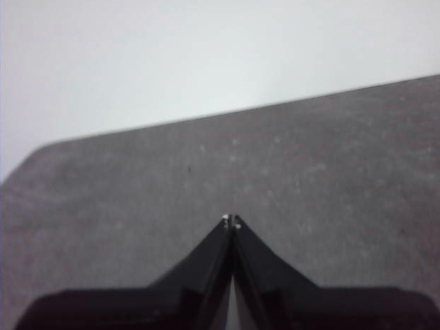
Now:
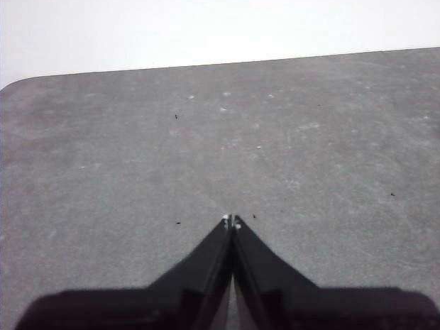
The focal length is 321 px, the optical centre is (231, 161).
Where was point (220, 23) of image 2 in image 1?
[224, 76]
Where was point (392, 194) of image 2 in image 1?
[402, 231]
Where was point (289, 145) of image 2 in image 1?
[298, 189]
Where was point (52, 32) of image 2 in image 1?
[72, 100]
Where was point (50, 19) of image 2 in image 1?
[70, 89]
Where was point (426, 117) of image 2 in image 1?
[429, 149]
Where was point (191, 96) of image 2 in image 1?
[203, 148]
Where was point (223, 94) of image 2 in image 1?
[232, 142]
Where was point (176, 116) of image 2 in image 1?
[189, 169]
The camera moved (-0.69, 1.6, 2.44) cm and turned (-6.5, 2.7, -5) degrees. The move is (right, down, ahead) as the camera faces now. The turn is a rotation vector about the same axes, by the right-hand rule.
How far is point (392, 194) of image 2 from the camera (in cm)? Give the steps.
Same point in image 1: (402, 231)
Lens distortion: small
Without the rotation = (402, 231) rotated by (6.5, -2.7, 5) degrees = (375, 206)
Parallax in x = 375 - 392 = -17 px
Pixels from centre = 375 - 231 = 144 px
Depth = (focal length * move right - pixels from centre * move ahead) / parallax = (321 * (-0.69) - 144 * 2.44) / (-17) = (-221.49 - 351.36) / (-17) = -572.85 / (-17) = 33.7 cm
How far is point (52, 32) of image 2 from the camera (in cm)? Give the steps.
Same point in image 1: (72, 100)
Lens distortion: small
Without the rotation = (72, 100) rotated by (6.5, -2.7, 5) degrees = (55, 44)
Parallax in y = 44 - 32 = 12 px
Pixels from centre = 44 - 161 = -117 px
Depth = (focal length * move down - pixels from centre * move ahead) / parallax = (321 * 1.6 - (-117) * 2.44) / 12 = (513.6 - (-285.48)) / 12 = 799.08 / 12 = 66.6 cm
